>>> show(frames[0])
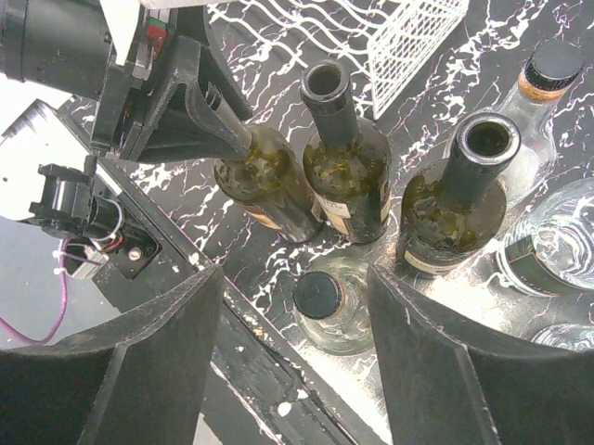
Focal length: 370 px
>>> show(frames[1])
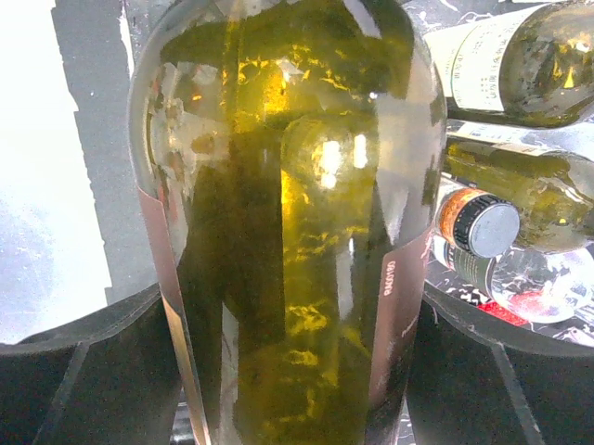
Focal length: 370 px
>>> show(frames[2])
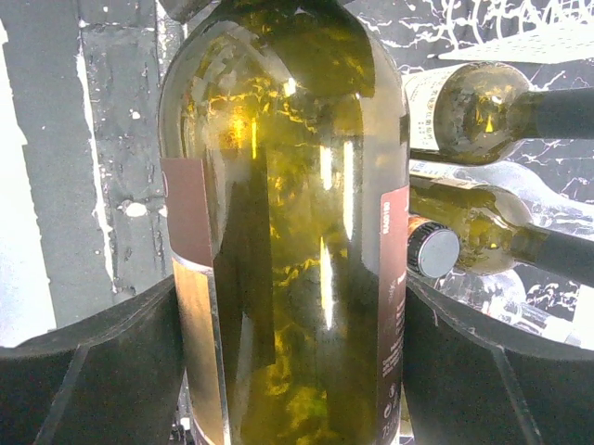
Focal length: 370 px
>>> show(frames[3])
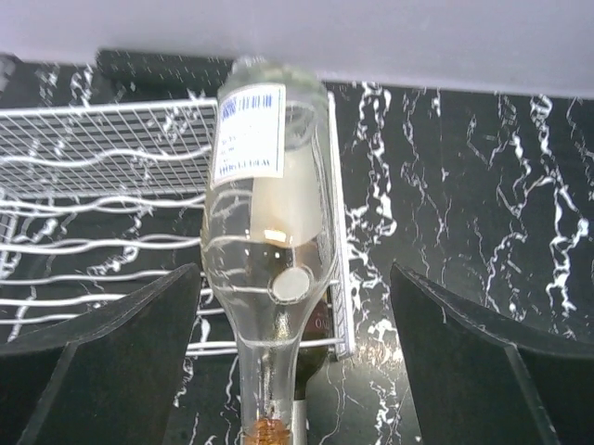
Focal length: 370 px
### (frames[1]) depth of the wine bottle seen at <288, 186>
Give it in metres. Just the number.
0.063

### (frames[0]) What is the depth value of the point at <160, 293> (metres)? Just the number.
0.520

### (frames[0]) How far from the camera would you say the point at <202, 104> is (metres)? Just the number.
0.197

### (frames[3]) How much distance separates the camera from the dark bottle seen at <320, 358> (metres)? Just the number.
0.312

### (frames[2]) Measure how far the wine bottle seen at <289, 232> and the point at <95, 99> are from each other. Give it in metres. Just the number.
0.322

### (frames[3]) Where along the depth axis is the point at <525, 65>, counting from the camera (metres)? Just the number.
0.446

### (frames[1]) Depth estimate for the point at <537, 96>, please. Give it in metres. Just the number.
0.213

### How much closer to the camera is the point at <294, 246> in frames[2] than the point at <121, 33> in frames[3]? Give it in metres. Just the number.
0.383

